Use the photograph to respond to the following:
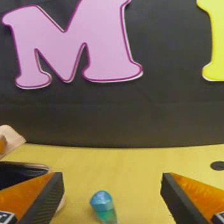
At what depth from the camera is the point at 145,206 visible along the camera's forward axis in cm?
37.2

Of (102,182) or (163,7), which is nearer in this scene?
(163,7)

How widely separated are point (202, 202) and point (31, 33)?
0.554 metres

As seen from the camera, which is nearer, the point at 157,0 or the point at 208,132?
the point at 157,0

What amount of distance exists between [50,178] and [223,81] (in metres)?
0.521

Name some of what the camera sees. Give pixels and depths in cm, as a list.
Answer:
- blue-capped tube (103, 207): 28.1 cm
- table (145, 166): 53.4 cm

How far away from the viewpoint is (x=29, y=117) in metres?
0.618

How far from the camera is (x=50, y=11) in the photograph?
0.423 metres

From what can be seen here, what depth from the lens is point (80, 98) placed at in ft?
1.819

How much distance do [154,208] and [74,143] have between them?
38.8cm

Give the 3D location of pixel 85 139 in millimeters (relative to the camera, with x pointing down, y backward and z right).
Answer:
(104, -640, -89)

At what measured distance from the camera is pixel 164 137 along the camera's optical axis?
596 mm

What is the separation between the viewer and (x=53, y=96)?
561mm

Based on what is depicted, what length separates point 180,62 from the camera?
1.521ft

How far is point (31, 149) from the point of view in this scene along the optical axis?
0.704m

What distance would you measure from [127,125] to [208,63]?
0.318 meters

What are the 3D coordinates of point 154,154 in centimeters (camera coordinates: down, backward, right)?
(15.1, -59.2, 13.4)

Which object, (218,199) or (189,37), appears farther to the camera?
(189,37)
